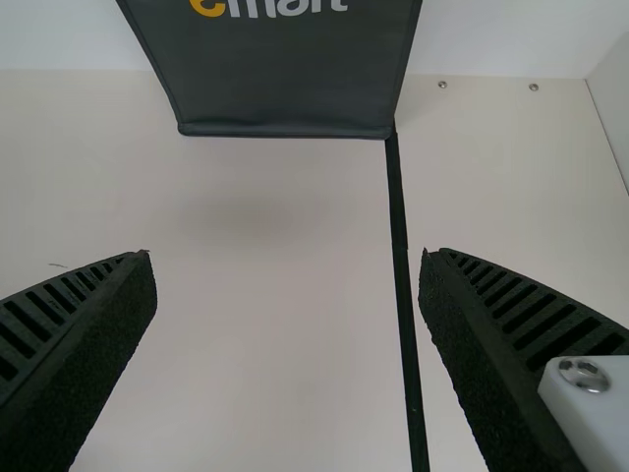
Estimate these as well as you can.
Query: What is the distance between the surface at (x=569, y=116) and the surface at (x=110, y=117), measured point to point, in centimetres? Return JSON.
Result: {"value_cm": 66.3}
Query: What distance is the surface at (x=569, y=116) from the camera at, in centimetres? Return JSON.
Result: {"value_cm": 55.6}
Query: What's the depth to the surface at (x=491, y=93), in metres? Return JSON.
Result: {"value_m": 0.574}
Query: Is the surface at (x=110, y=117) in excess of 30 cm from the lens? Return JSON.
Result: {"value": true}
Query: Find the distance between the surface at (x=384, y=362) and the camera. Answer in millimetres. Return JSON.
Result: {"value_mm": 411}
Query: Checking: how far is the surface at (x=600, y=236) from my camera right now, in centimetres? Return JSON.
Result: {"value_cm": 47.6}
